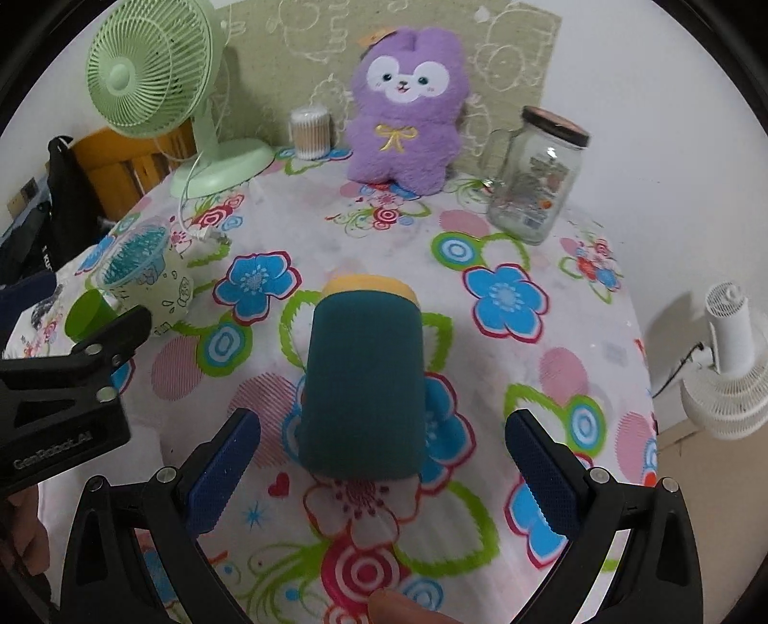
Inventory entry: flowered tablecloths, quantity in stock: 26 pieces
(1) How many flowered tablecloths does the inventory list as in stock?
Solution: The inventory lists 26 pieces in stock.
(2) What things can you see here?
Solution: There is a purple plush toy, a green fan, a white fan, a glass jar with a handle, a tub of cotton swabs, a patterned cup, a dark teal container and black gripper parts.
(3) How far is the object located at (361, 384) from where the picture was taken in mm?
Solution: roughly 135 mm
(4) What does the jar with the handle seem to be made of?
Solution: The jar seems to be made of clear glass, with a dark lid.
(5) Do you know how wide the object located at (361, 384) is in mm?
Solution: roughly 63 mm
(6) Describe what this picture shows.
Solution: A black gripper reaches over a table with a colourful flowered cloth, where a dark teal container stands in front of a purple plush toy, a green fan and a clear jar.
